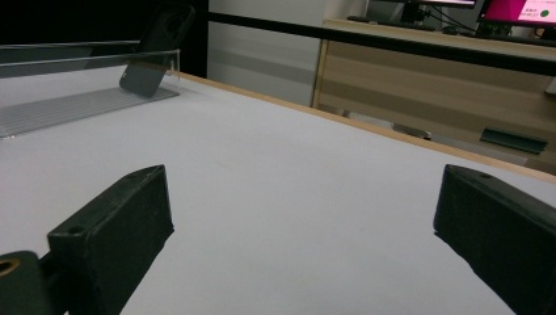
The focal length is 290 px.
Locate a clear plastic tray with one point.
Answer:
[64,101]

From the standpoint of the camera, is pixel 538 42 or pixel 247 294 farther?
pixel 538 42

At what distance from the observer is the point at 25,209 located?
0.695 feet

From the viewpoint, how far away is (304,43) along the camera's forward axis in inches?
57.54

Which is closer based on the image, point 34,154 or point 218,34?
point 34,154

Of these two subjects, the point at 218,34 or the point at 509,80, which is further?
the point at 218,34

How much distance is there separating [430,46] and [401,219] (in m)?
0.907

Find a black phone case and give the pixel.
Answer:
(159,46)

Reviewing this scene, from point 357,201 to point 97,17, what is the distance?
1.342 metres

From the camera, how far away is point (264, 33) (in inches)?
61.16

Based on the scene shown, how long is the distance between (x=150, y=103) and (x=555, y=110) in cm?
139.8

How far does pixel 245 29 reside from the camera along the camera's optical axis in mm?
1601

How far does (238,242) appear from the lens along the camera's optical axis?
0.671ft

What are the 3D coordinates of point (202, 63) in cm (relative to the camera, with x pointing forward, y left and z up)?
(152.7, 40.1, 50.2)

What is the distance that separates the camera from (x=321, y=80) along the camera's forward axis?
4.994 ft

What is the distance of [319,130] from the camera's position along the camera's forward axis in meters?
0.408

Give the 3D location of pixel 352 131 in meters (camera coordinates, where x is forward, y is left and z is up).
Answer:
(0.417, -0.109, 0.037)

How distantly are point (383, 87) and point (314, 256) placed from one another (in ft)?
4.367

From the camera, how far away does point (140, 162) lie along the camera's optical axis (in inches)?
11.28
